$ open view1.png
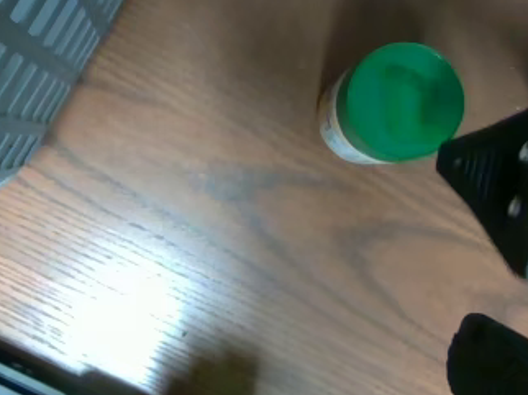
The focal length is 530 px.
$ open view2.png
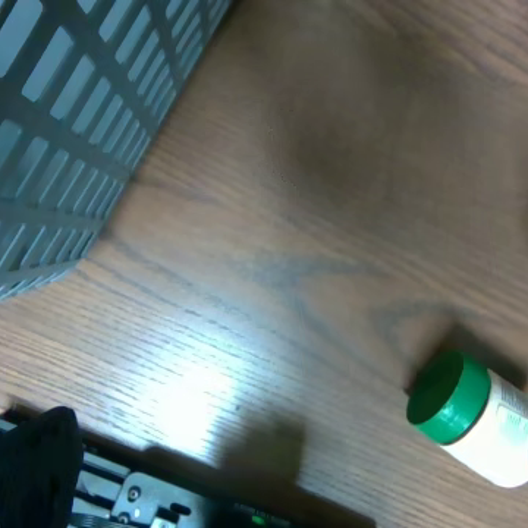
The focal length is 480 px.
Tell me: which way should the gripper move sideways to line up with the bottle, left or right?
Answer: right
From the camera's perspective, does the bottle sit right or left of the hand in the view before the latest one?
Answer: right
